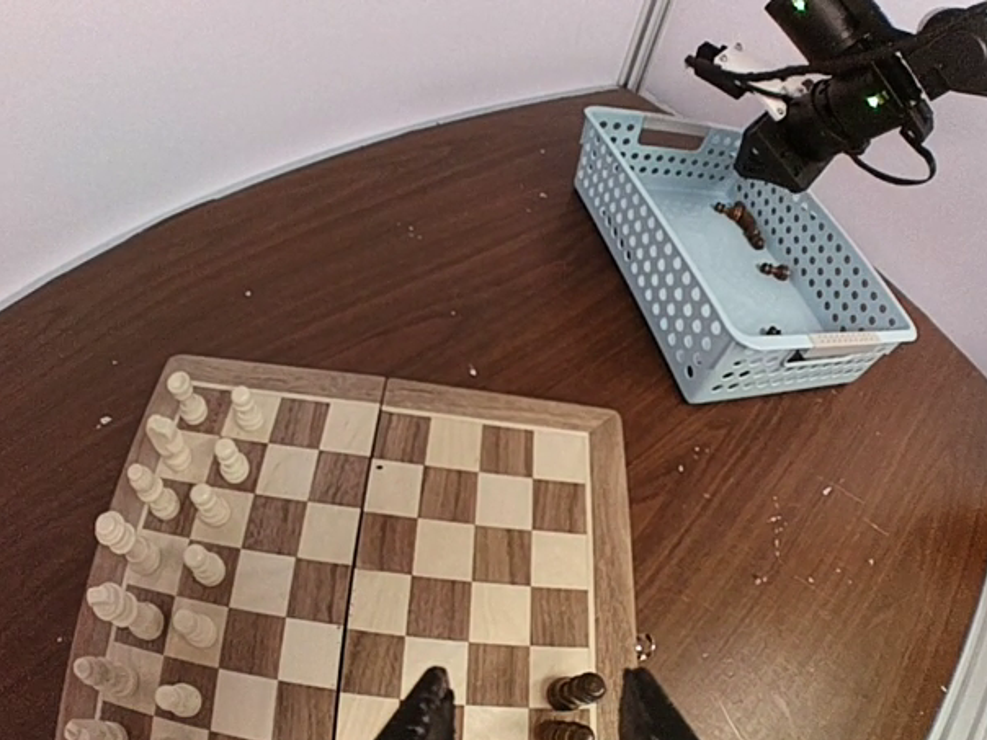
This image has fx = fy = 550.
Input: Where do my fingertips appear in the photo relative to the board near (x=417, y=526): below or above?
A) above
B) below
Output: B
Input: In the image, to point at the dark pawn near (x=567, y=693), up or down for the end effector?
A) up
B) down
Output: B
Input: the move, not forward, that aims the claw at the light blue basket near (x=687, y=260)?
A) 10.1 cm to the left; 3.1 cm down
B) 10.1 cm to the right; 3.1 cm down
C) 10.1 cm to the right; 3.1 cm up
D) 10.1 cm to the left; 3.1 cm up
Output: C
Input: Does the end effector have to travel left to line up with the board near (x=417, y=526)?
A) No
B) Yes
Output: B
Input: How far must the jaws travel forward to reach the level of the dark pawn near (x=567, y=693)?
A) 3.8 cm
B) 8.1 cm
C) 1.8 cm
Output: B
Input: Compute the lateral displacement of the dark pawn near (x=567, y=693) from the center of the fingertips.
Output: 1.3 cm to the right
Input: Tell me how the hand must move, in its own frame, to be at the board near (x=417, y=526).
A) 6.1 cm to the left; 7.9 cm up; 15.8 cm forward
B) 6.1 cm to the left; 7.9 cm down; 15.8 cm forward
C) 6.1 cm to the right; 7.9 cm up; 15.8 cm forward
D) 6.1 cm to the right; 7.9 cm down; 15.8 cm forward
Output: B
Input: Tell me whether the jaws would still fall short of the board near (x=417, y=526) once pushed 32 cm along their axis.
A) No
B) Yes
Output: A
